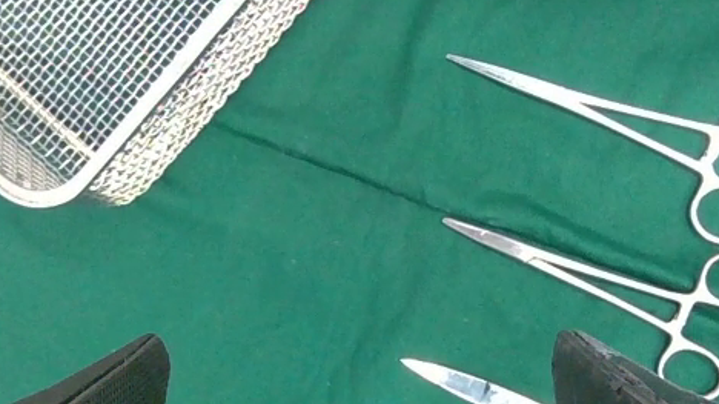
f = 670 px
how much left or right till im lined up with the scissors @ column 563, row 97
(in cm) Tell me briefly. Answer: Approximately 9.3 cm right.
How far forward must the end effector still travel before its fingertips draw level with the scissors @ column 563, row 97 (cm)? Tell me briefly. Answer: Roughly 17.3 cm.
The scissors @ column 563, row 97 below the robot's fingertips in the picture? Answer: No.
